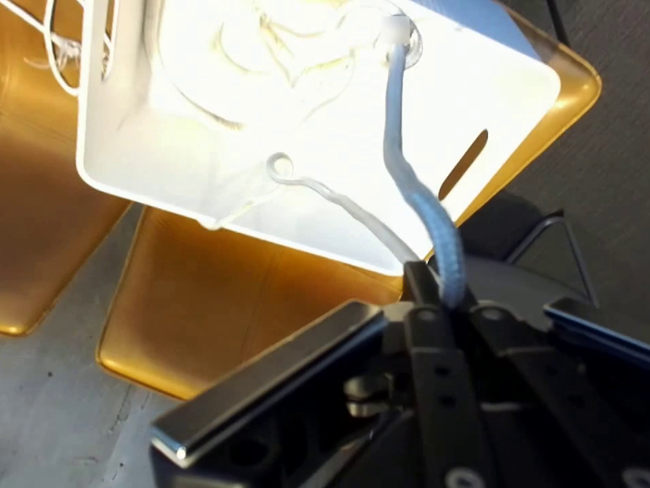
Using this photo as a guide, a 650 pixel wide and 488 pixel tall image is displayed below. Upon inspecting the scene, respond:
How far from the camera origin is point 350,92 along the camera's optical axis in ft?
1.972

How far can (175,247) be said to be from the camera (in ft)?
2.238

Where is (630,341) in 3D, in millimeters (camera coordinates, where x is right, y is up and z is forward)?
(68, -22, 108)

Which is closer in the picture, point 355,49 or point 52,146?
point 355,49

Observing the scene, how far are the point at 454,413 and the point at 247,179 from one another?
54.5cm

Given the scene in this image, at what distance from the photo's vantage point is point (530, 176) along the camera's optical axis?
4.795ft

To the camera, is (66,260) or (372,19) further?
(66,260)

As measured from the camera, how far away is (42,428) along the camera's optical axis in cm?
62.1

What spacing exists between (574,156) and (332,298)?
1.021 meters

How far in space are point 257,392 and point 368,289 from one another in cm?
68.5

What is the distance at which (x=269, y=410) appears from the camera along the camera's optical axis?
9.4cm

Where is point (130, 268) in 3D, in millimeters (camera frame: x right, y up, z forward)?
(-248, -32, 648)

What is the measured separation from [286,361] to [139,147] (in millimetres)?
524

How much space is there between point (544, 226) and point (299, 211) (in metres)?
1.180

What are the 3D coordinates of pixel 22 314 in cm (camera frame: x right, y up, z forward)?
(-32.6, -7.7, 55.4)

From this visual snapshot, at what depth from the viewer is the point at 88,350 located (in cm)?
70.0

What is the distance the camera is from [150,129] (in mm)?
594

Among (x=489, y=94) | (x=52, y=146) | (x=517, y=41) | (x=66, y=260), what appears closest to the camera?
(x=517, y=41)

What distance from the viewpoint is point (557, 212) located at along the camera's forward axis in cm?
152.6

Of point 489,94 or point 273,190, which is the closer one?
point 489,94

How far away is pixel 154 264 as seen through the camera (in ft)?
2.164

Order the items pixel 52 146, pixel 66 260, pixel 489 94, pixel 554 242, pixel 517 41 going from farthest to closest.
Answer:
pixel 554 242, pixel 52 146, pixel 66 260, pixel 489 94, pixel 517 41

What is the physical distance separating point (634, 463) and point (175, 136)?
600 mm
